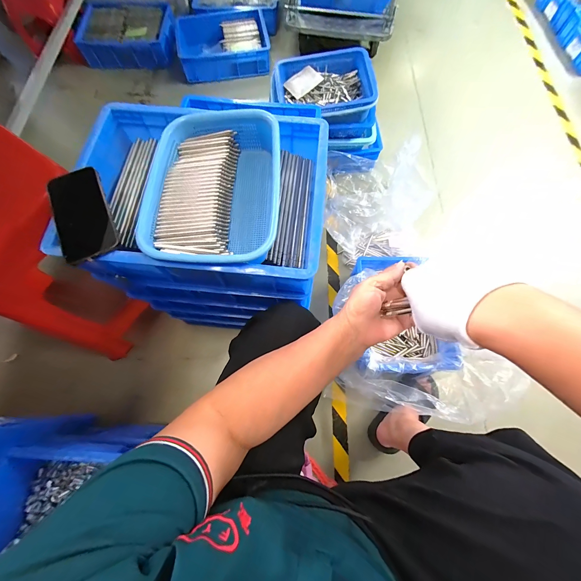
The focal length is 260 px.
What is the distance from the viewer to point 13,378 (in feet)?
3.230

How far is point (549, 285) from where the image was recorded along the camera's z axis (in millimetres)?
1135

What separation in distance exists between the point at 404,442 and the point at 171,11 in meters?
2.004

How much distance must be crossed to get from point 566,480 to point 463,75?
5.577 ft

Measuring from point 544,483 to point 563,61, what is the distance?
6.004 ft

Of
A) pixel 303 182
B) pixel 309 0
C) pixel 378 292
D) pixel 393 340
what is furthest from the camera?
pixel 309 0

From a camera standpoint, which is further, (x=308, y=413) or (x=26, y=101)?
(x=26, y=101)

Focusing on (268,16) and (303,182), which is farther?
(268,16)

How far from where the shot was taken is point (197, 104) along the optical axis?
0.779m

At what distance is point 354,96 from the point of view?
2.875 feet

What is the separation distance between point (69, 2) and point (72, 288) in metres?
1.400

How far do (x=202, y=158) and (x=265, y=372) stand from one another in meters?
0.382

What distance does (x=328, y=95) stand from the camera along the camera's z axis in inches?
33.72

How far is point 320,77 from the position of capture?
0.869m

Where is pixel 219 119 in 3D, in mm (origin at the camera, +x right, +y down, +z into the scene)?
(-127, -307, 470)

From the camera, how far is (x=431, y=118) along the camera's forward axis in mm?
1346

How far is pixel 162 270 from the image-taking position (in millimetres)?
448

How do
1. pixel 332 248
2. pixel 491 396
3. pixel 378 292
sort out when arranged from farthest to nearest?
pixel 332 248 > pixel 491 396 > pixel 378 292

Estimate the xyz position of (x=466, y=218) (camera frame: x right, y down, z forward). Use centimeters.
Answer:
(93.8, -38.3, 140.0)

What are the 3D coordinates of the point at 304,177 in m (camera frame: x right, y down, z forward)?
(0.027, -0.217, 0.503)

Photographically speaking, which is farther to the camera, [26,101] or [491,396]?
[26,101]

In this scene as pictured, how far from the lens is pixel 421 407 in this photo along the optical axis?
2.087 ft

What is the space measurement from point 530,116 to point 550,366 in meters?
1.588
